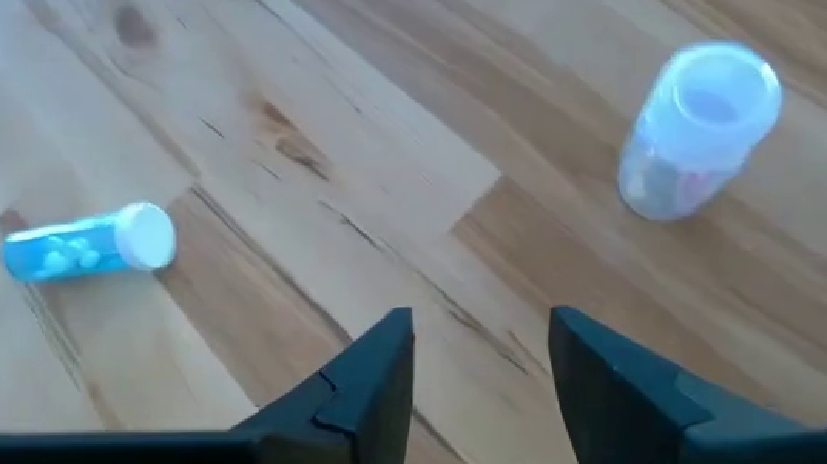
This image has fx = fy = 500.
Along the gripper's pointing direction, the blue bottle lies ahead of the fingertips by 9.4 cm.
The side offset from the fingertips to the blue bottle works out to 15.6 cm to the left.
